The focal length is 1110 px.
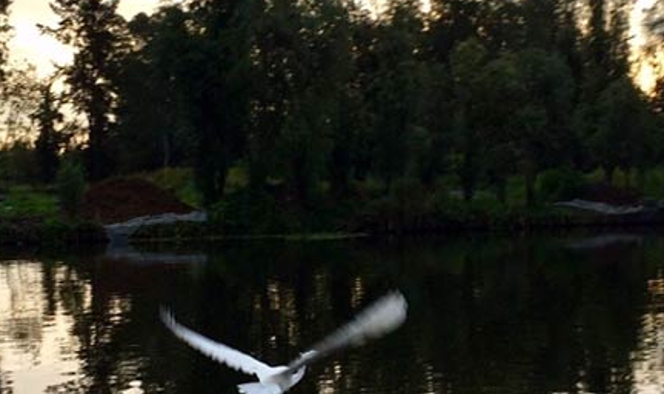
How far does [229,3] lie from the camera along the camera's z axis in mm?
78562

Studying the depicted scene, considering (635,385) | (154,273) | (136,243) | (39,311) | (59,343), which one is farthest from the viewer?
(136,243)

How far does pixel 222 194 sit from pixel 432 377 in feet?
199

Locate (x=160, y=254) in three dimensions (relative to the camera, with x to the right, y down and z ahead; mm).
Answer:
(-9099, 3056, 58547)

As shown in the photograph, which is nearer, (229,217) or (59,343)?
(59,343)

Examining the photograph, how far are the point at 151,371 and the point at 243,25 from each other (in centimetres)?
5855

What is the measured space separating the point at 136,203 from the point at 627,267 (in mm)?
39907

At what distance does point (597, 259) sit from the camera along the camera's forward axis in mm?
48765

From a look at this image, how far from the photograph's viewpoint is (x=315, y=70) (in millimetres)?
78621

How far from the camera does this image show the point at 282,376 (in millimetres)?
13061

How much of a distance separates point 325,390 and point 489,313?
36.5 ft

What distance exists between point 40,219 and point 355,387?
54712 millimetres

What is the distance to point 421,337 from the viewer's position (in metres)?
24.1

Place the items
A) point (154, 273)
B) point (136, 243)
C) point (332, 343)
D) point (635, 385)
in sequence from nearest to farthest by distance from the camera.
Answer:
point (332, 343) → point (635, 385) → point (154, 273) → point (136, 243)

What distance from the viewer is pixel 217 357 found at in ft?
44.9

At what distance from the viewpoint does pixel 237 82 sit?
7637 cm

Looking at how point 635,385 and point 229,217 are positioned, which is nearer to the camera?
point 635,385

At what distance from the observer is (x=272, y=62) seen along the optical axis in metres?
78.7

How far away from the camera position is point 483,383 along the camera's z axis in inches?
730

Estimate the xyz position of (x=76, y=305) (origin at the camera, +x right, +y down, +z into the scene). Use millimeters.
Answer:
(-7633, 3228, 32773)

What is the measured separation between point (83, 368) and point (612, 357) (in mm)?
10081

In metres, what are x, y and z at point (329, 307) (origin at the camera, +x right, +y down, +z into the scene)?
(-0.07, 3.08, 31.00)

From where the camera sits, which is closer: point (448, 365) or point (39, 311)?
point (448, 365)
